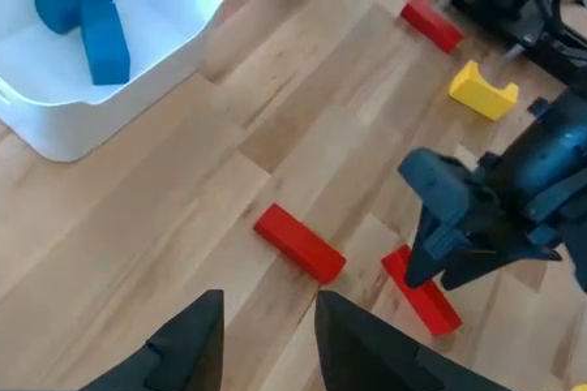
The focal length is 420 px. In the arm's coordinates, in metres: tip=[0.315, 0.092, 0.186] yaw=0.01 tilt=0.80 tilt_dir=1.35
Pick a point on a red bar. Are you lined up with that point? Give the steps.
Red bar: at (291, 236)
Going straight down, the gripper lands at: (185, 384)
Gap right in the image ≈ 0.077 m
Gap up in the image ≈ 0.111 m
Image right, in the arm's axes = (cos(yaw), sin(yaw)) = (cos(0.01), sin(0.01)) = (1.000, 0.010)
Image up, in the arm's axes = (-sin(yaw), cos(yaw)) = (-0.010, 1.000)
Move = gap right × image right + gap up × image up = 0.077 × (1.000, 0.010) + 0.111 × (-0.010, 1.000) = (0.076, 0.112) m
Goal = tip + move = (0.315, 0.092) + (0.076, 0.112) = (0.391, 0.204) m
Distance to move = √(0.076² + 0.112²) = 0.135 m
Lined up (within 0.02 m)? 0.135 ≥ 0.02, so no
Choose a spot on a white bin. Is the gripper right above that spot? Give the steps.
White bin: at (18, 64)
Going straight down, the gripper lands at: (185, 384)
Gap right in the image ≈ -0.152 m
Gap up in the image ≈ 0.245 m
Image right, in the arm's axes = (cos(yaw), sin(yaw)) = (cos(0.01), sin(0.01)) = (1.000, 0.010)
Image up, in the arm's axes = (-sin(yaw), cos(yaw)) = (-0.010, 1.000)
Move = gap right × image right + gap up × image up = -0.152 × (1.000, 0.010) + 0.245 × (-0.010, 1.000) = (-0.154, 0.243) m
Goal = tip + move = (0.315, 0.092) + (-0.154, 0.243) = (0.161, 0.335) m
Distance to move = √((-0.154)² + 0.243²) = 0.288 m
Lined up (within 0.02 m)? 0.288 ≥ 0.02, so no
